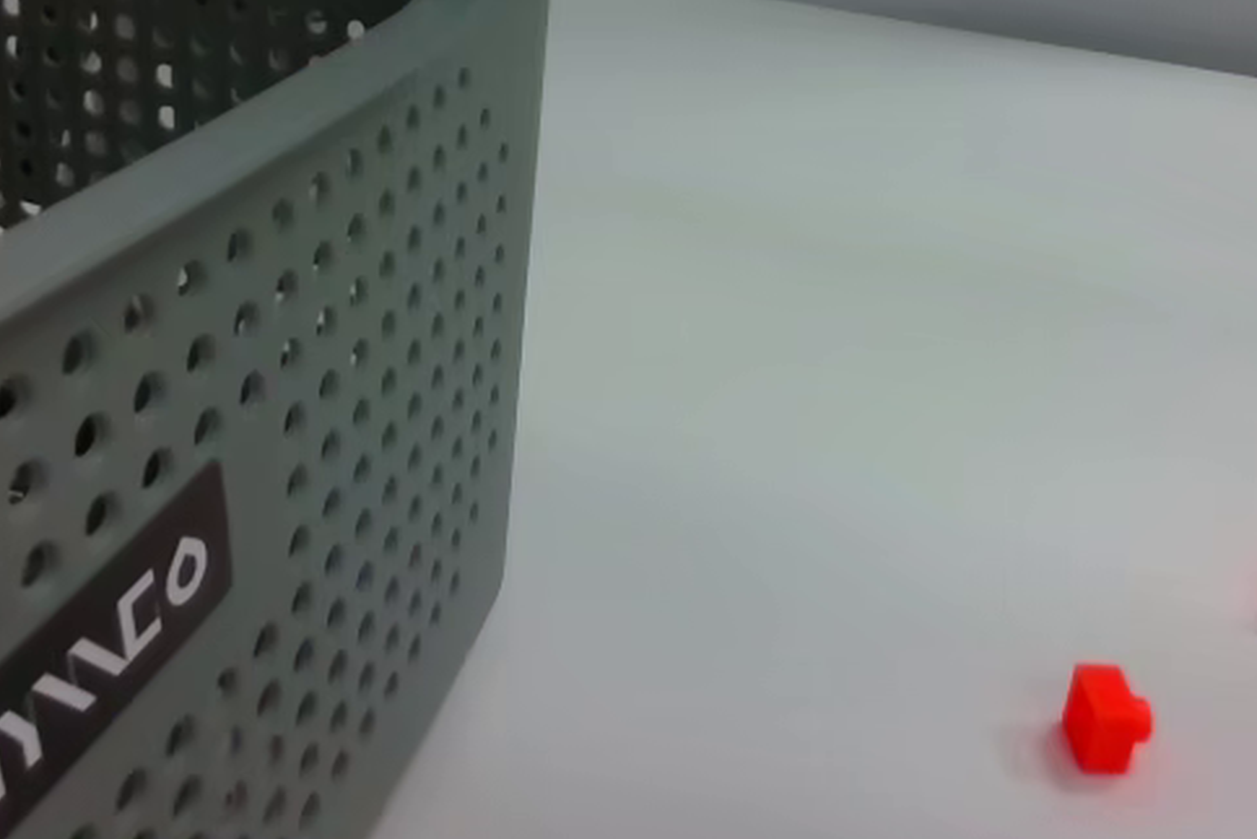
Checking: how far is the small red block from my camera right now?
Approximately 316 millimeters
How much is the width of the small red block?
Approximately 19 millimeters
